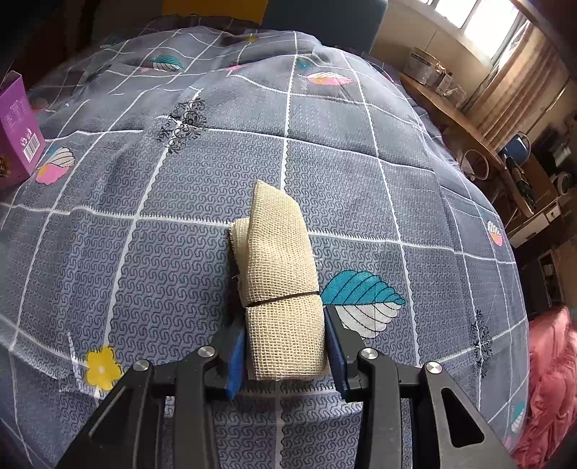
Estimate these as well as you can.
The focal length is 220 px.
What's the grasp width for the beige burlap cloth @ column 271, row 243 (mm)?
Maybe 40 mm.
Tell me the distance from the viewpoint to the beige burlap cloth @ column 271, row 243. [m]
That's 0.108 m.
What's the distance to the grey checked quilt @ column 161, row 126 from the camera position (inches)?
Around 6.2 in.
